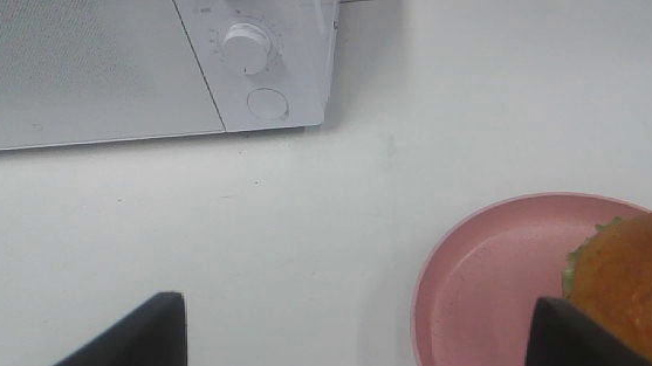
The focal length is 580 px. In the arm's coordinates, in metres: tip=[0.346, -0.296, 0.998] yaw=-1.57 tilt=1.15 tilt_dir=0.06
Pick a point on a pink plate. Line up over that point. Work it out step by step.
Pink plate: at (489, 311)
Where the gripper would land: below the image
Gap right in the image ≈ 0.061 m
Gap up in the image ≈ 0.150 m
Image right, in the arm's axes = (cos(yaw), sin(yaw)) = (cos(-1.57), sin(-1.57)) = (0.001, -1.000)
Image up, in the arm's axes = (-sin(yaw), cos(yaw)) = (1.000, 0.001)
Move = gap right × image right + gap up × image up = 0.061 × (0.001, -1.000) + 0.150 × (1.000, 0.001) = (0.150, -0.061) m
New position = tip + move = (0.346, -0.296) + (0.150, -0.061) = (0.496, -0.357) m
Distance to move = √(0.150² + (-0.061)²) = 0.162 m
Already lined up (within 0.02 m)? 0.162 ≥ 0.02, so no
